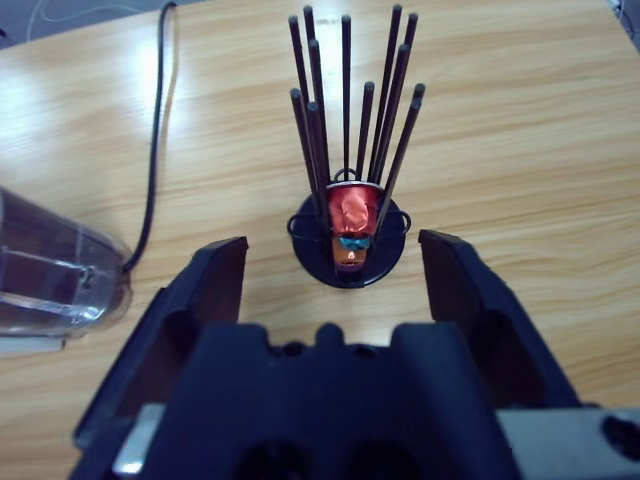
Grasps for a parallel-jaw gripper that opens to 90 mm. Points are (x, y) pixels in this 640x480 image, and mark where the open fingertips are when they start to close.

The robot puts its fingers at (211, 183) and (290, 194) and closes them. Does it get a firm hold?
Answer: No

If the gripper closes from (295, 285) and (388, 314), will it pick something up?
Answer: No

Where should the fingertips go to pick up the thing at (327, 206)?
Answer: [[275, 135], [436, 155]]

